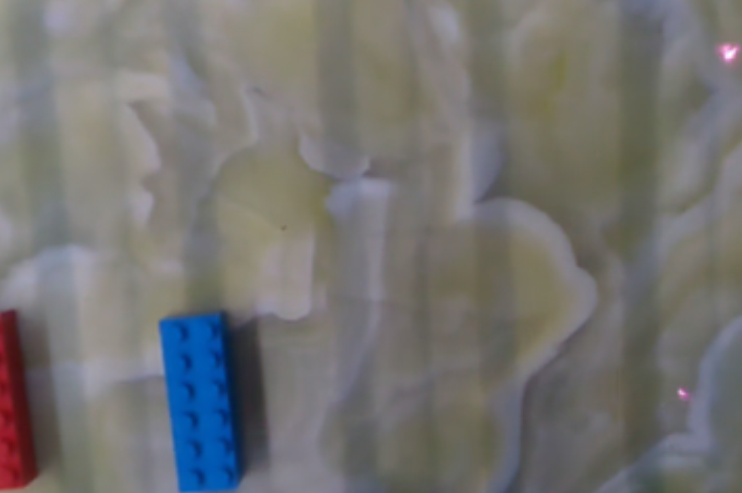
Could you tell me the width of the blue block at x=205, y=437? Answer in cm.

1.6 centimetres

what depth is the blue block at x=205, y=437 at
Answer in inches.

10.1 inches

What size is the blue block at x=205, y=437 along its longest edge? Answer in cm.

4.8 centimetres

